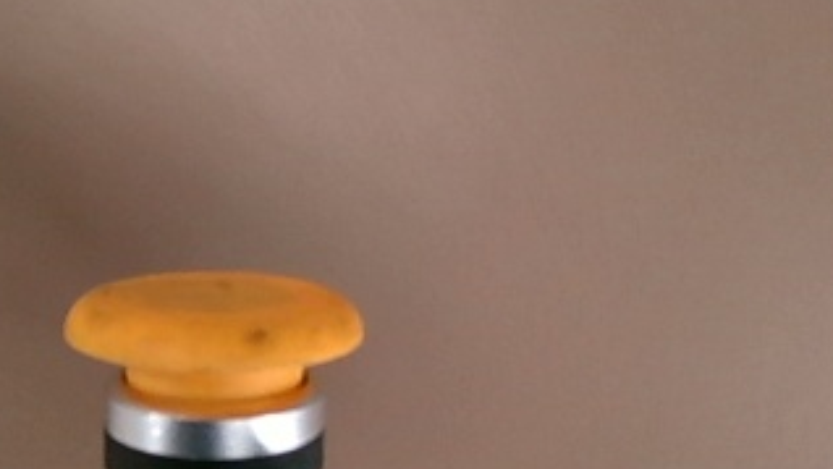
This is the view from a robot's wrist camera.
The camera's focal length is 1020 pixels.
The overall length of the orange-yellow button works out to 4.1 centimetres.
